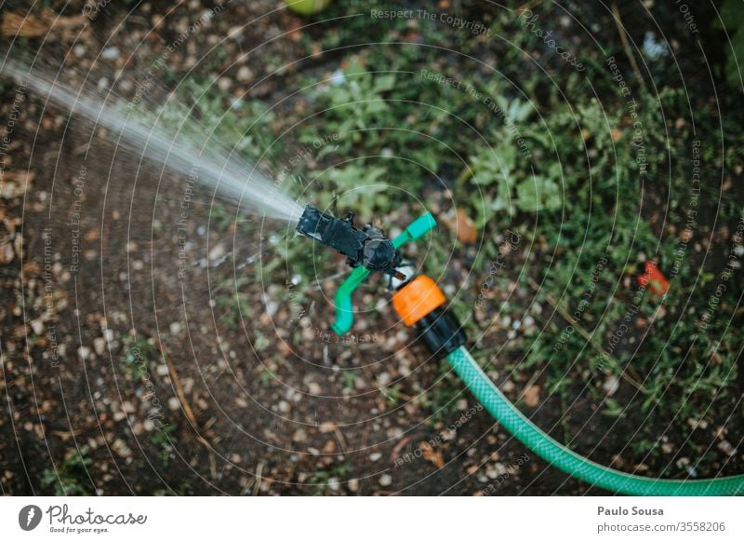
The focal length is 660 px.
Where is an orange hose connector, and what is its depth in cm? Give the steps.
Location: (418, 299)
Opposite edges: (398, 314), (436, 285)
Apparent span = √((436 − 398)² + (314 − 285)²) = 48 px
Physical span ≈ 3.5 cm
Distance from the camera = focal length × physical span ÷ apparent span = 660 × 3.5 ÷ 48 = 48.1 cm
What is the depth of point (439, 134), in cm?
54.9
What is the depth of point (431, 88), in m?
0.551
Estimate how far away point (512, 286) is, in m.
0.551
